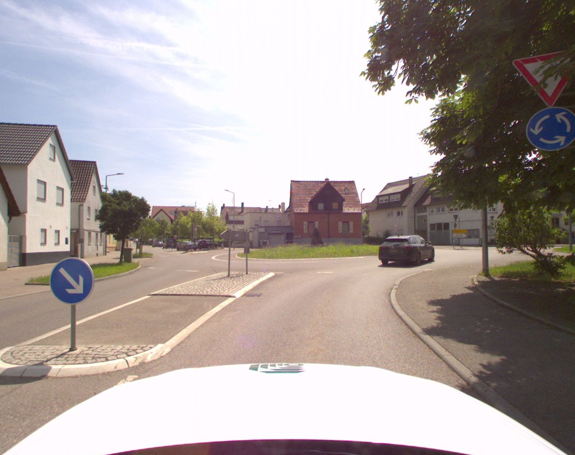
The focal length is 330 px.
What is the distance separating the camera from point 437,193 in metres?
8.50

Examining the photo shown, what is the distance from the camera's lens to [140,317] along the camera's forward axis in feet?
20.4

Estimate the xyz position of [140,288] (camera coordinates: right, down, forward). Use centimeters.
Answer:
(-460, 188, 1014)

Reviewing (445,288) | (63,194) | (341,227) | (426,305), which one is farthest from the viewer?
(341,227)

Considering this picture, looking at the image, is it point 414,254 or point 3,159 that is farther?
point 3,159

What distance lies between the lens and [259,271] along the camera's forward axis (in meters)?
13.8

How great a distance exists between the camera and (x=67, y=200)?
23.8 metres

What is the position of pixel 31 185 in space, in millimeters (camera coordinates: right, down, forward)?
(-15319, -2481, 19260)

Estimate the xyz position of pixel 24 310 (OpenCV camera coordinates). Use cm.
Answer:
(-578, 179, 700)

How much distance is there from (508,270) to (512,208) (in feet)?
6.06

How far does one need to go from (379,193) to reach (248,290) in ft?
191

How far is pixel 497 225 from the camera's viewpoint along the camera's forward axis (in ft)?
33.9

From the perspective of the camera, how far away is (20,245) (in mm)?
18438

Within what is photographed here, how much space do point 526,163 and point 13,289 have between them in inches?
561

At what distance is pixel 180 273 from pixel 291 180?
37.0 metres

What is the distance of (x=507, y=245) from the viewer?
1018cm

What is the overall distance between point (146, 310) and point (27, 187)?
57.7 ft

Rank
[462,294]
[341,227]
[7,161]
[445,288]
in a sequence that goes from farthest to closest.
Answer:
[341,227] → [7,161] → [445,288] → [462,294]

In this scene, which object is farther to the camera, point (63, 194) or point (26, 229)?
point (63, 194)

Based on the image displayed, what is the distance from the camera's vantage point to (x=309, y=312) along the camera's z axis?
659cm

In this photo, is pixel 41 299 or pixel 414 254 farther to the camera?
pixel 414 254

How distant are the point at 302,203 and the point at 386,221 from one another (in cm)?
1826

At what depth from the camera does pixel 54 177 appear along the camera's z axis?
72.3ft
